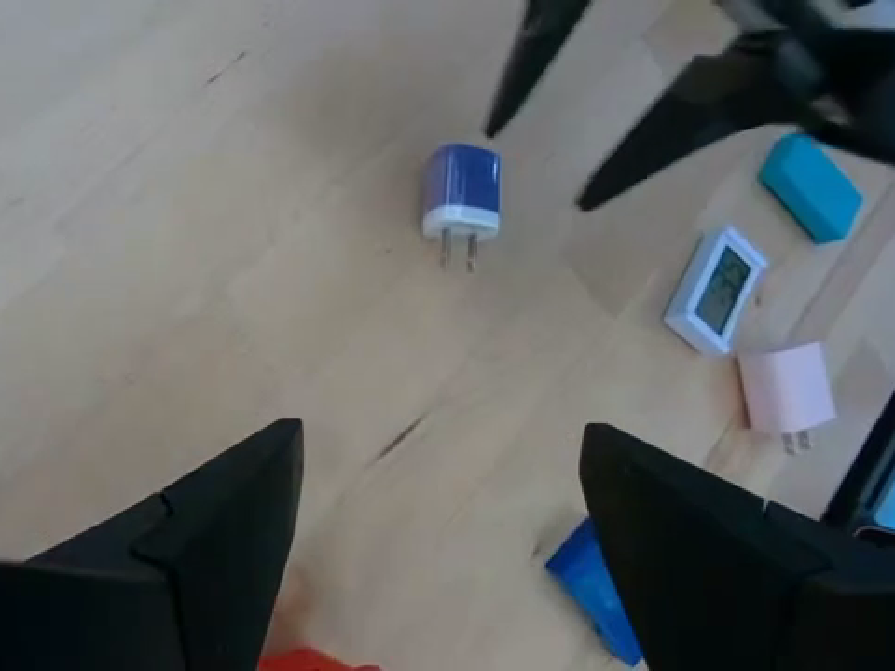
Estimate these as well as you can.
To reach the blue-and-white plug adapter @ (463, 164) starting at the white clock @ (728, 263), which would be the wrong way to move in the image, left or right?
Answer: right
With the origin at the blue-and-white plug adapter @ (463, 164) and x increasing to the right in the image, is the blue block @ (802, 178)'s x coordinate negative or positive?
Answer: positive
Starting from the middle of the photo, should the arm slide left or right to avoid the blue block @ (802, 178)?
Answer: left
Which side of the frame should the arm head for if it wants to touch the white clock @ (728, 263): left or right?
Answer: right
